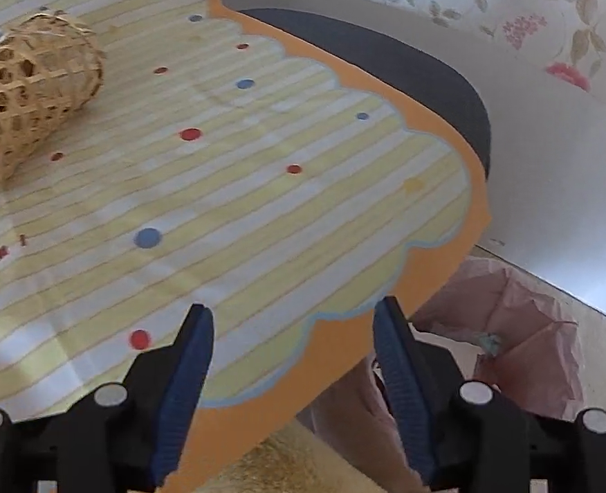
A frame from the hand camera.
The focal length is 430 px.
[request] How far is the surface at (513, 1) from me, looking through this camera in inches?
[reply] 19.2
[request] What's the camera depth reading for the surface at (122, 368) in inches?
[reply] 6.8
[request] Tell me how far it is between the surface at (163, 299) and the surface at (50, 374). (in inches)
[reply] 2.6
